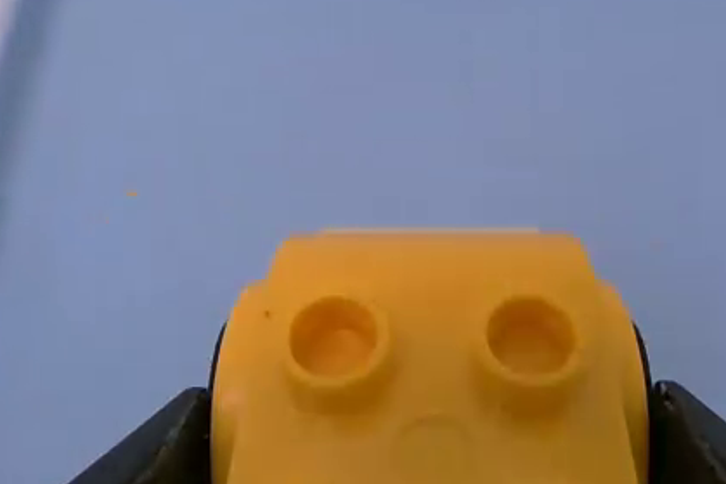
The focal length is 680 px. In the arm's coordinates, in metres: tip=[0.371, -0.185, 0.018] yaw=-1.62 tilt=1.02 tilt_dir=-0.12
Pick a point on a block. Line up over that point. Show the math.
Block: pixel (432, 448)
Spot straight below the gripper: (435, 425)
Gap right in the picture ~ -0.003 m
Gap up in the picture ~ -0.006 m
Picture right, in the arm's axes = (cos(yaw), sin(yaw)) = (cos(-1.62), sin(-1.62)) = (-0.049, -0.999)
Picture up, in the arm's axes = (-sin(yaw), cos(yaw)) = (0.999, -0.049)
Move = gap right * picture right + gap up * picture up = -0.003 * (-0.049, -0.999) + (-0.006) * (0.999, -0.049) = (-0.006, 0.003) m
Target = tip + move = (0.371, -0.185) + (-0.006, 0.003) = (0.365, -0.182) m
Distance to move = sqrt((-0.006)**2 + 0.003**2) = 0.007 m
Lined up before the move (within 0.02 m)? 0.007 < 0.02, so yes
